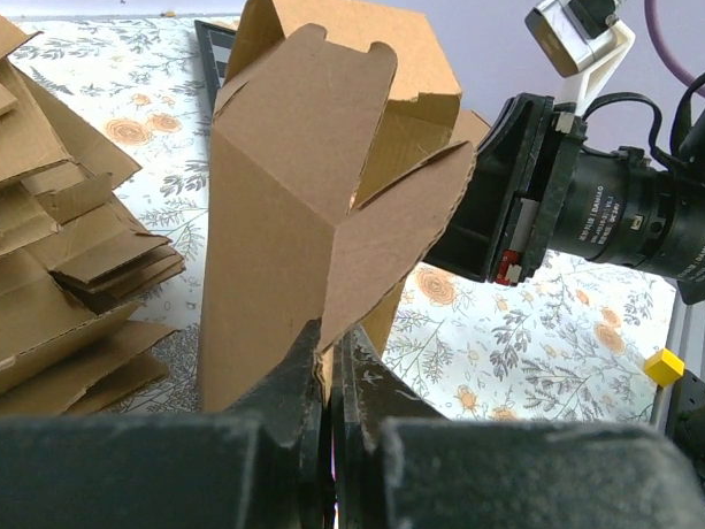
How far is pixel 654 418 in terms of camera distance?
480 mm

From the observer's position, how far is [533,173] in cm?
25.8

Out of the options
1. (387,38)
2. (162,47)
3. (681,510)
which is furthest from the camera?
(162,47)

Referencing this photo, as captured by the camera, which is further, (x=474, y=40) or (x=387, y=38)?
(x=474, y=40)

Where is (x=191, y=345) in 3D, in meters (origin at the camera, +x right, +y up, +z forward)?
(-0.106, -0.054, 0.324)

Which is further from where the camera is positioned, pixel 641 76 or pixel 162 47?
pixel 641 76

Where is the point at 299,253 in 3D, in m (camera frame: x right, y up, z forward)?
(-0.015, 0.003, 0.140)

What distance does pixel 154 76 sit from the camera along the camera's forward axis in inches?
20.20

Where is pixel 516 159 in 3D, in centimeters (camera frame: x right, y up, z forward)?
(8.4, 5.4, 25.4)

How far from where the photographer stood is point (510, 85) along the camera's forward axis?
73.3 cm

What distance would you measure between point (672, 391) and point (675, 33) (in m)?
0.426

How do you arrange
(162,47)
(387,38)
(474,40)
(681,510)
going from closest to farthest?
(681,510) < (387,38) < (162,47) < (474,40)

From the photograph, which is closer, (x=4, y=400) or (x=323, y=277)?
(x=323, y=277)

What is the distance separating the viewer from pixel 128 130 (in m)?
0.439

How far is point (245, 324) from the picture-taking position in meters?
0.177

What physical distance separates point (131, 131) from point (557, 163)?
0.364m

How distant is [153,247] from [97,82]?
0.278 metres

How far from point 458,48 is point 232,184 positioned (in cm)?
68.9

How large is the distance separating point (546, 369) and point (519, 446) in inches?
18.50

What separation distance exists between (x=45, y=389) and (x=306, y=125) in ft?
0.597

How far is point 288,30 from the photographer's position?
0.607ft

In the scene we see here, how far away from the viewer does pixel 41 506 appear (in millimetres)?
29

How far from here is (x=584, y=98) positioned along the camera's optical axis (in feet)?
0.830
